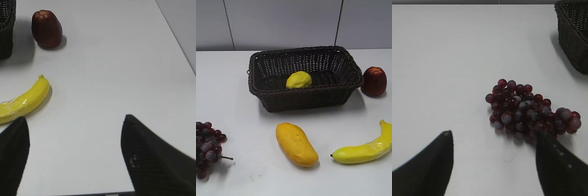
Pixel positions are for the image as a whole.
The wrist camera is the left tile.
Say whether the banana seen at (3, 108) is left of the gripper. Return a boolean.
True
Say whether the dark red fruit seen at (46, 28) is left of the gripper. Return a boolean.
True
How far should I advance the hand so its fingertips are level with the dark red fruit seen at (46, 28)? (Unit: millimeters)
Approx. 401 mm.
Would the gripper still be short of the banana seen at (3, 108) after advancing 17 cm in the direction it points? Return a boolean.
True
